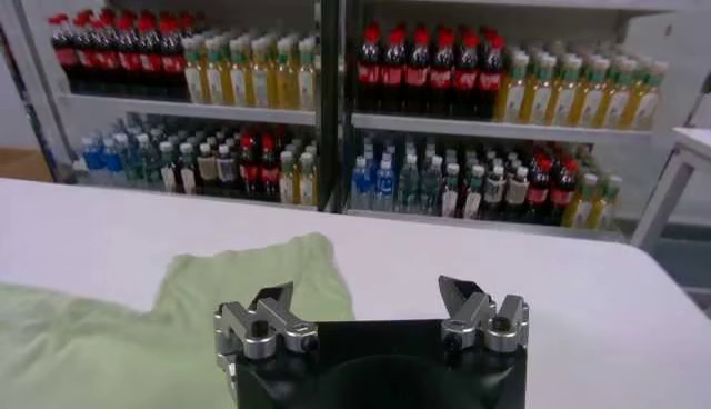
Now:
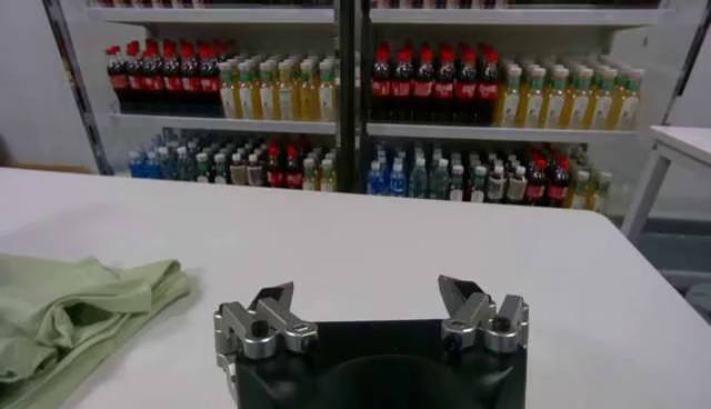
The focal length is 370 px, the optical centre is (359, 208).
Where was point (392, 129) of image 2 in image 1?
[380, 121]
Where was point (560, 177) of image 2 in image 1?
[565, 180]
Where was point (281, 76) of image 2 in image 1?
[255, 56]
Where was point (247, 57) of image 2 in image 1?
[218, 33]
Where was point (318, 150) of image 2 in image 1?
[297, 142]
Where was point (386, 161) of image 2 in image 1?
[373, 157]
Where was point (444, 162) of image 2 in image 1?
[438, 160]
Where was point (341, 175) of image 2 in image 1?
[322, 171]
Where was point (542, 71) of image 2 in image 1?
[552, 61]
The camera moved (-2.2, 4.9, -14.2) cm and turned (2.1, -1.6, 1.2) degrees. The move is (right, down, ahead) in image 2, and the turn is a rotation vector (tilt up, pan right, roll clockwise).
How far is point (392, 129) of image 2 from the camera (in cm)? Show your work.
In image 1: (380, 121)
Lens distortion: small
Without the rotation = (380, 121) rotated by (-2.1, 1.6, -1.2) degrees = (389, 135)
Parallax in y = 135 - 129 = 6 px, too small to triangulate
Estimated depth ≈ 125.8 cm
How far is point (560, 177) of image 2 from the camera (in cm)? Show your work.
In image 1: (565, 180)
Lens distortion: small
Without the rotation = (565, 180) rotated by (-2.1, 1.6, -1.2) degrees = (578, 189)
Parallax in x = 578 - 560 = 18 px
Pixels from centre = 578 - 359 = 219 px
Depth = (focal length * move right - pixels from centre * move ahead) / parallax = (370 * (-2.2) - 219 * (-14.2)) / 18 = (-814 - (-3109.8)) / 18 = 2295.8 / 18 = 127.5 cm
